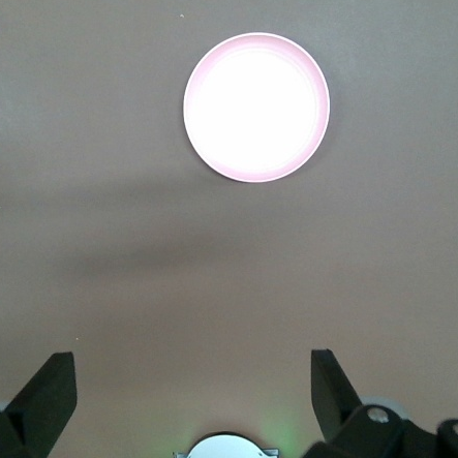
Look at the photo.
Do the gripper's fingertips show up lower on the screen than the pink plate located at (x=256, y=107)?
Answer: Yes.
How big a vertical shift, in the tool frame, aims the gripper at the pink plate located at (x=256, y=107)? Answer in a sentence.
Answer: Move 6.2 in up.
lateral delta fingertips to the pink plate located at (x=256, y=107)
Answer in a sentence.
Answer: I'd say 2.6 in right.
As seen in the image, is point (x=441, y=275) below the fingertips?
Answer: No.
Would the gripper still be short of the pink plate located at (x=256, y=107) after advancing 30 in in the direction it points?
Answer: no
